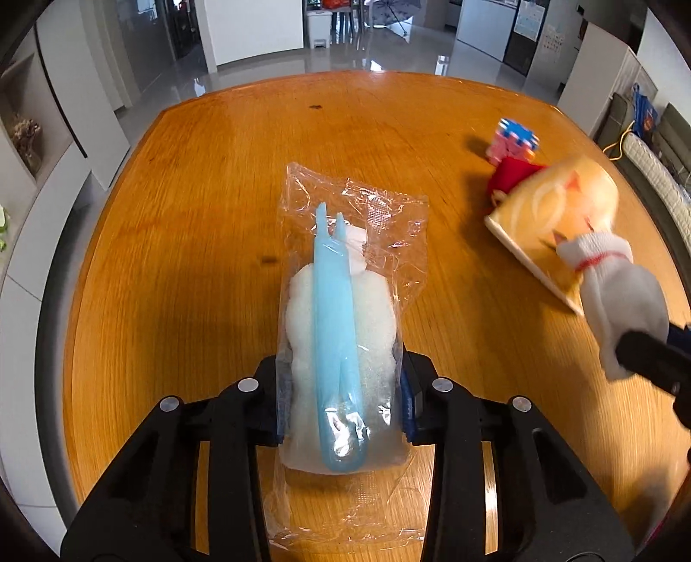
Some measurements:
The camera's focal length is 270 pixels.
(1) The wooden table located at x=194, y=216 is how far from the camera?
Solution: Somewhere near 158 mm.
(2) Depth to pixel x=399, y=82, please.
Solution: I'd estimate 278 mm.
(3) Need depth of pixel x=234, y=189 from the camera.
Solution: Pixel x=234, y=189 sits about 170 mm away.
(4) Compared to pixel x=372, y=497, how much farther from the lens is pixel x=140, y=348?
Solution: It's 27 mm deeper.
(5) If I'm looking through this camera, how far away is pixel x=448, y=128?
Solution: That's 220 mm.
(6) how about pixel x=359, y=329, is it farther than 50 mm from the camera
True or false?
Solution: True.
(7) How far is pixel x=176, y=229 from where the picture was taken?
Solution: Maybe 153 mm.
(8) Straight-line distance, the wooden table located at x=194, y=216 to pixel x=140, y=348?
Solution: roughly 94 mm
